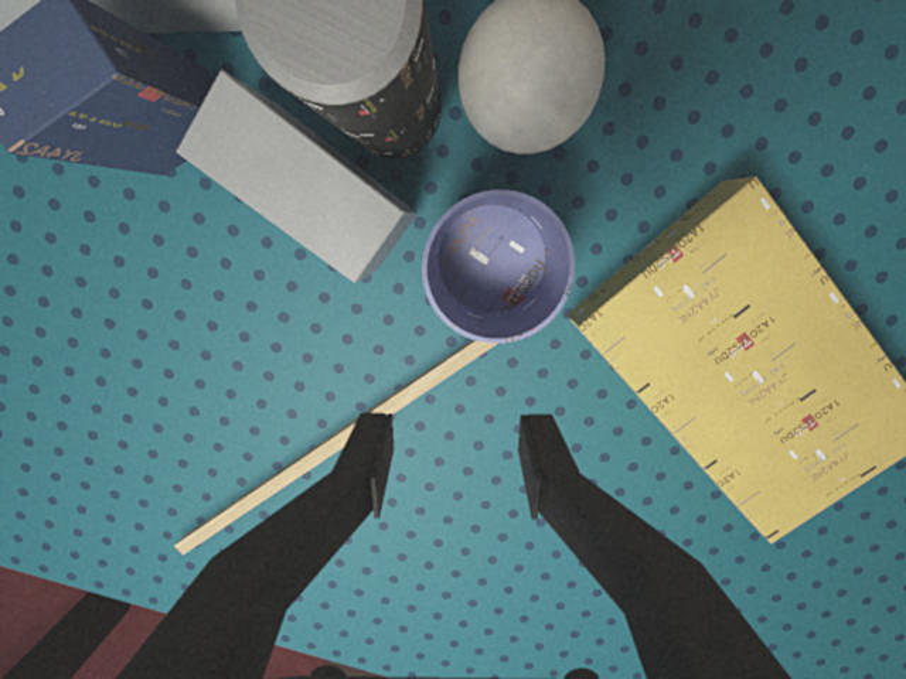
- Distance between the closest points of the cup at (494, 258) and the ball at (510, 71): 21 millimeters
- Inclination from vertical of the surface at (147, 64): 0 deg
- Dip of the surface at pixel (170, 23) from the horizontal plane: 90 deg
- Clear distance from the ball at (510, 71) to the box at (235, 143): 52 millimeters
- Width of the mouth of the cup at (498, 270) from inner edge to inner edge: 70 millimeters
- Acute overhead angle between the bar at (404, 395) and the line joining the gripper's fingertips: 36 deg
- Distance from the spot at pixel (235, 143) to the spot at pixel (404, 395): 164 millimeters
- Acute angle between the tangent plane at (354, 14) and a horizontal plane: 0 deg
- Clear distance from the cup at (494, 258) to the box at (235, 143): 14 millimeters
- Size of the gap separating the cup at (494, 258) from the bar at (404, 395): 7 millimeters
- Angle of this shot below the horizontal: 75 deg
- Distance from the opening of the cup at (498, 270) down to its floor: 51 millimeters
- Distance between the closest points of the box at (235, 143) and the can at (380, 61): 11 millimeters
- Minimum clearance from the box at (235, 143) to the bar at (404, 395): 70 millimeters
